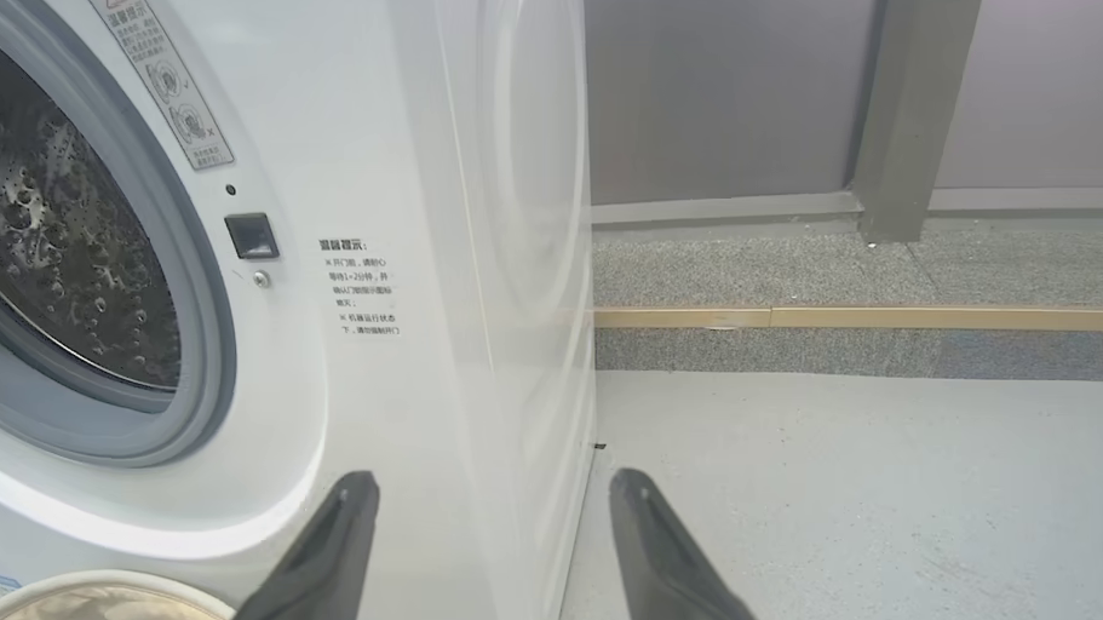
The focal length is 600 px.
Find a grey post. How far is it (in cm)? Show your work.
Pixel: (915, 131)
Edges: (871, 94), (955, 108)
Size in pixels = sqrt((955 - 871)**2 + (108 - 94)**2) = 85 px
Actual size ~ 12.9 cm
Distance from the camera = focal length * actual size / size in pixels = 600 * 12.9 / 85 = 91.1 cm
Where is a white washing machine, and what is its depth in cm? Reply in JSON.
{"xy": [162, 224], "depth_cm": 29.4}
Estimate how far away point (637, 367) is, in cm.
97.6
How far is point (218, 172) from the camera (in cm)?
27.2
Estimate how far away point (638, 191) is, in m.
1.168
